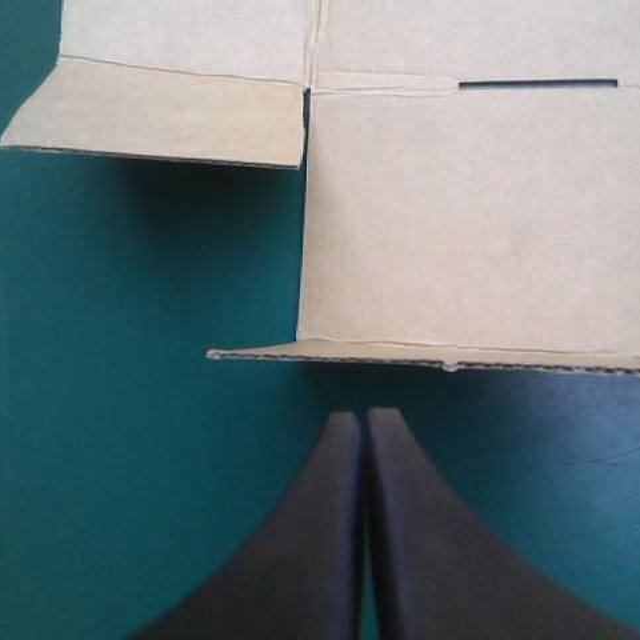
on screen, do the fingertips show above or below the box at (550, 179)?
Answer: The fingertips appear below the box at (550, 179) in the photo.
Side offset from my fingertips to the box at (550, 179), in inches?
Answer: Probably 2.9 inches right.
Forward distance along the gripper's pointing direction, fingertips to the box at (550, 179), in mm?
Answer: 150 millimeters.
